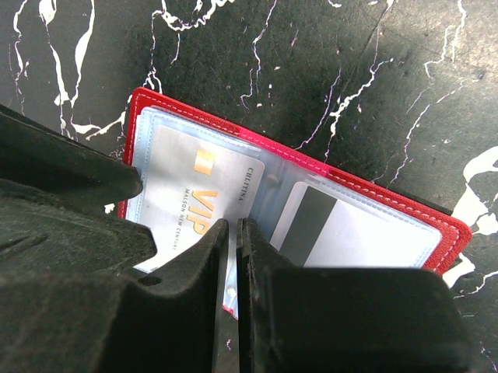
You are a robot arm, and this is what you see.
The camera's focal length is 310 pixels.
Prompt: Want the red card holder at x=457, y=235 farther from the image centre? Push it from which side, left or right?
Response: left

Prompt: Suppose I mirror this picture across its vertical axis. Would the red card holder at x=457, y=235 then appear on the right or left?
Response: left

